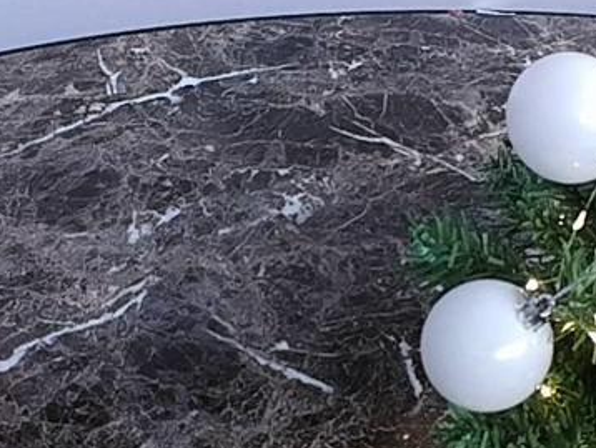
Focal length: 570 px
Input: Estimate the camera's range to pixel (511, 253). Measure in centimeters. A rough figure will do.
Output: 24 centimeters.
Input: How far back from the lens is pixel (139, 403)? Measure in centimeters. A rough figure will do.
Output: 31 centimeters.
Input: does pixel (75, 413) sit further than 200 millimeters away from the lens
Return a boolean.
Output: True
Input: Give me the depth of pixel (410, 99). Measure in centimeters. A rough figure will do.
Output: 52 centimeters.
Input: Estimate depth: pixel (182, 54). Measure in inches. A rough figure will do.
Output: 20 inches.
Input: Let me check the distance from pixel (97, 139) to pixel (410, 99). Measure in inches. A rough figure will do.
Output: 11 inches.
